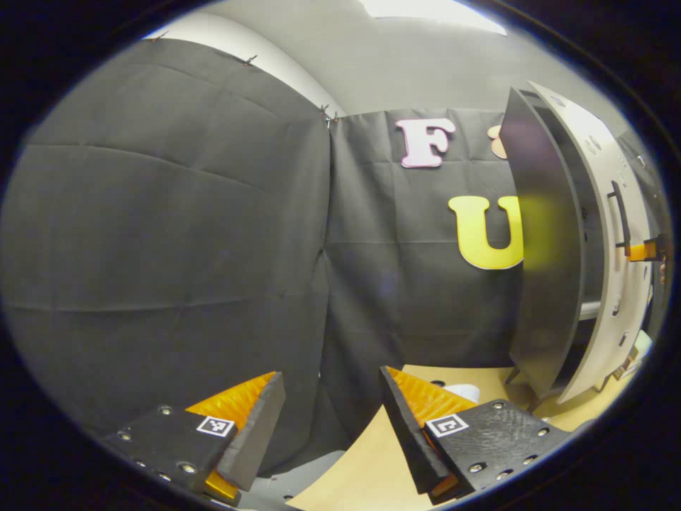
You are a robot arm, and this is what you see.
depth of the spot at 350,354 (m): 0.931
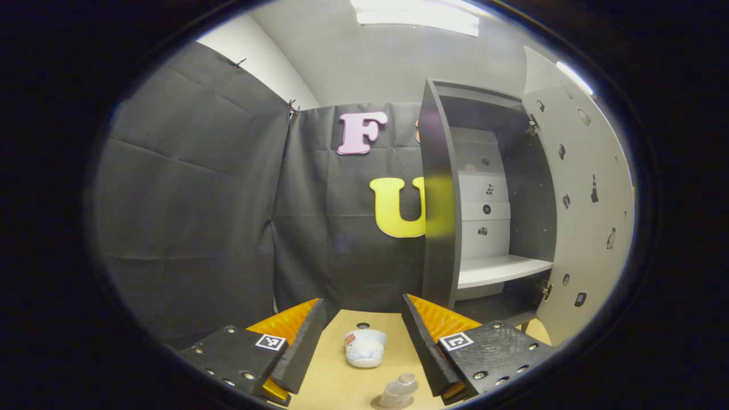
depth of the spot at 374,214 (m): 0.861
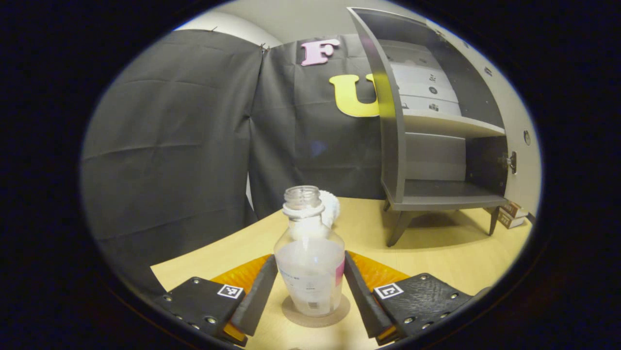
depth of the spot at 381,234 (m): 0.389
